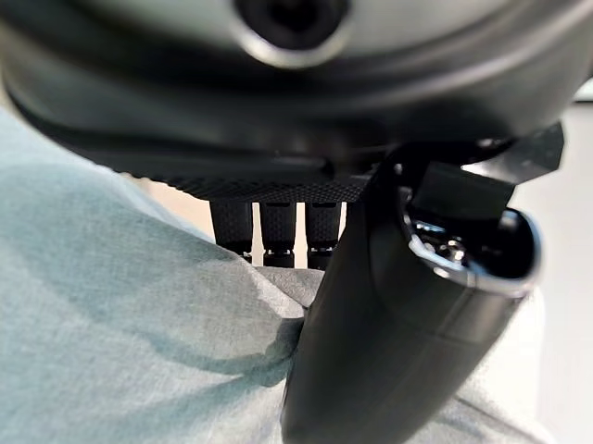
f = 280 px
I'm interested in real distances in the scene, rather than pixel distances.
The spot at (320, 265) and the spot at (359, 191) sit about 2.6 inches from each other.
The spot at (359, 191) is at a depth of 3.3 inches.
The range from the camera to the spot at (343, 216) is 5.5 inches.
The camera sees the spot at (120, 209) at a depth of 5.0 inches.
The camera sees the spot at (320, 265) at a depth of 5.6 inches.
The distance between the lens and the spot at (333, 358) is 3.7 inches.
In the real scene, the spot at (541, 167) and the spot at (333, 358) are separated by 3.2 inches, point to point.
